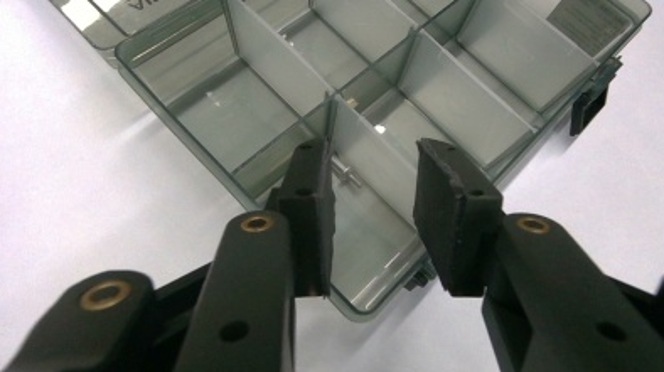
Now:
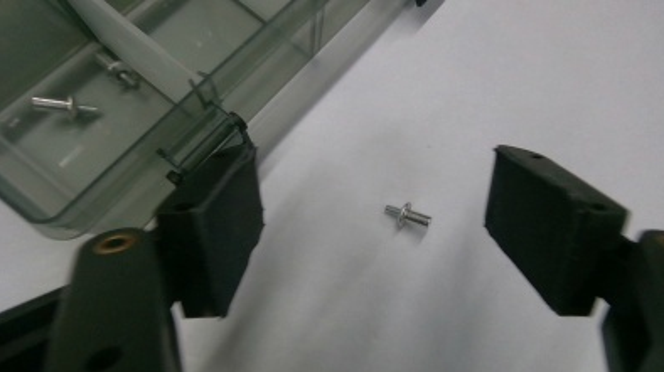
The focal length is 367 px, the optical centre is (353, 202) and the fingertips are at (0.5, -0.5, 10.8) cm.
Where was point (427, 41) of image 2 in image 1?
[572, 161]
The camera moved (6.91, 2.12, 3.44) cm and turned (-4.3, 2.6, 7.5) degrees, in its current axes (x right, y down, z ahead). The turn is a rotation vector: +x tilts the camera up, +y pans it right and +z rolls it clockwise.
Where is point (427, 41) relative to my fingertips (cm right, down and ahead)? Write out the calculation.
Same point in image 1: (572, 161)
Lens distortion: small
With the camera's turn undone = (572, 161) rotated by (4.3, -2.6, -7.5) degrees = (544, 107)
Shift in x = 544 − 427 = 117 px
Pixels from centre = 544 − 353 = 191 px
Depth = (focal length × move right − pixels from centre × move ahead) / shift = (367 × 6.91 − 191 × 3.44) / 117 = (2535.97 − 657.04) / 117 = 1878.93 / 117 = 16.1 cm
Right of the camera = (x − centre x) × depth / focal length = (427 − 353) × 16.1 / 367 = 3.2 cm
Down from the camera = (y − centre y) × depth / focal length = (41 − 202) × 16.1 / 367 = -7.1 cm
Offset = (right, down, depth) − fingertips = (3.2, -7.1, 16.1) − (0.5, -0.5, 10.8) = (2.7, -6.6, 5.3) cm
Between the fingers? no
